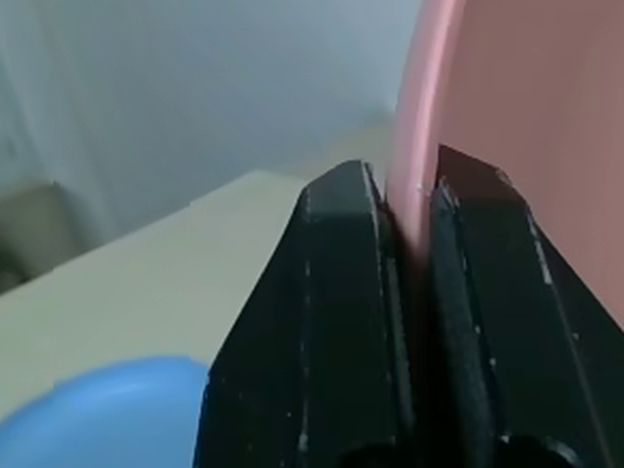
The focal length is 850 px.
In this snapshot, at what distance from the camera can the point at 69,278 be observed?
2.727 feet

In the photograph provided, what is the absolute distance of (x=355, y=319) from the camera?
0.07 metres

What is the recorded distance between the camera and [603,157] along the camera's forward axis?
0.419 ft

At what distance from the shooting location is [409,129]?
84mm

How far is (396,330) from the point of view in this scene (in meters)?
0.07

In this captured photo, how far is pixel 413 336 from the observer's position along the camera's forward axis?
7.9 cm

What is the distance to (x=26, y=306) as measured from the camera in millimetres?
811

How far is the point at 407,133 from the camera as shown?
8.4cm

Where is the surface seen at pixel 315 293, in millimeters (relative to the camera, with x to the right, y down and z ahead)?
(0, 5, 70)

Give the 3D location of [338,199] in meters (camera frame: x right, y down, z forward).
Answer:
(0.002, -0.003, 0.079)

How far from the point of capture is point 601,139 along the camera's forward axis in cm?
12.8

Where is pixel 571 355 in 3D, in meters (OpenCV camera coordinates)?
(0.020, 0.009, 0.066)
